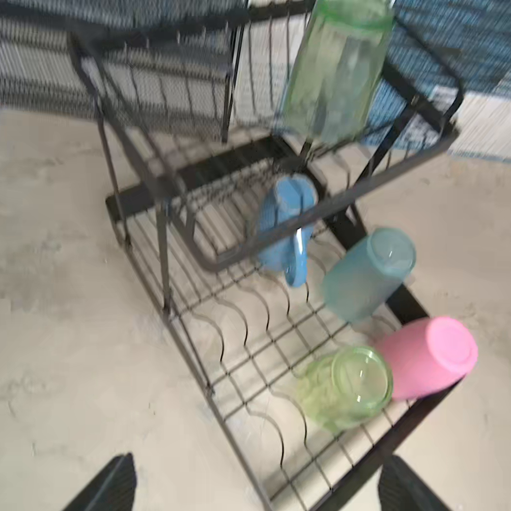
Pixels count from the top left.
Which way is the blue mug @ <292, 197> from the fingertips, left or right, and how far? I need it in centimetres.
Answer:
3.8 right
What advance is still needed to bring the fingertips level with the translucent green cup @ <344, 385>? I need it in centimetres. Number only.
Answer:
18.2
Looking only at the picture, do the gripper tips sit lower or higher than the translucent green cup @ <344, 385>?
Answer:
Lower.
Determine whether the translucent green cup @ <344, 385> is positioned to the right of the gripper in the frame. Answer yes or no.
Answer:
Yes.
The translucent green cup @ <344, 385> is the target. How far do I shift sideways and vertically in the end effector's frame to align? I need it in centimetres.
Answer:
8.3 right and 13.7 down
